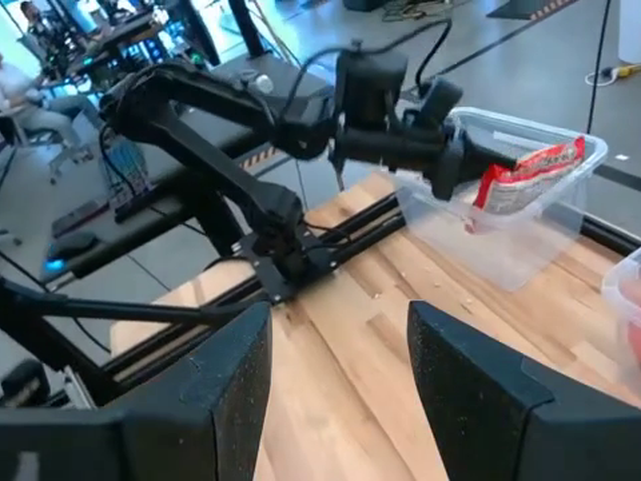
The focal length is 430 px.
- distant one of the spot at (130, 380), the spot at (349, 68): The spot at (130, 380).
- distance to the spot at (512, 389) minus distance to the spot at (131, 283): -230 cm.
